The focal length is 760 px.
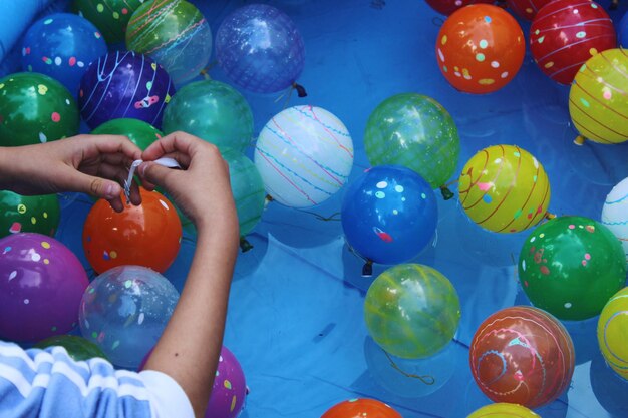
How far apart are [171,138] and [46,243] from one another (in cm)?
114

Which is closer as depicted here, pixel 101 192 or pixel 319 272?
pixel 101 192

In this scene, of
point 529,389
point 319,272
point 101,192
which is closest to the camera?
point 101,192

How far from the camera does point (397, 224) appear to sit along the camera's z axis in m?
2.34

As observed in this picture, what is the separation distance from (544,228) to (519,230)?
148 millimetres

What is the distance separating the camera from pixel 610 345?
2.17 m

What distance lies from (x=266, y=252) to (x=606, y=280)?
3.66ft

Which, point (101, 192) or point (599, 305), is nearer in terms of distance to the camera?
point (101, 192)

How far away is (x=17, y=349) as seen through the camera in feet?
2.71

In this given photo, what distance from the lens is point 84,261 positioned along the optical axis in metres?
2.61

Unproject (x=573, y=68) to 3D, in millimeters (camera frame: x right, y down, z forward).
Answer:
(967, -524, 2832)

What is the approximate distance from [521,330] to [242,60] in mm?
1381

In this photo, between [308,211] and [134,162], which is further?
[308,211]

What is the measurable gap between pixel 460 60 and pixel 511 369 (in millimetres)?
1207

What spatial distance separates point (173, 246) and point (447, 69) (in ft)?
4.07

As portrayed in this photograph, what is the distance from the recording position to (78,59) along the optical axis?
2730 millimetres

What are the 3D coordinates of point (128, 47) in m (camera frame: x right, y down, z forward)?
(-0.70, -0.61, 2.87)

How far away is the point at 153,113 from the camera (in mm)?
2684

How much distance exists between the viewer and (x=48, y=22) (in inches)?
108

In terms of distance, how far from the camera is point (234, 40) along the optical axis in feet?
9.09

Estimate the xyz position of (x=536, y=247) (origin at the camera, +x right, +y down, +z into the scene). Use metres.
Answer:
(0.68, 0.12, 2.34)

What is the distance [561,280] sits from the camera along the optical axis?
2271 millimetres

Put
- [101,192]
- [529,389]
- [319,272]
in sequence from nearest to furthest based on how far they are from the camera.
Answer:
1. [101,192]
2. [529,389]
3. [319,272]
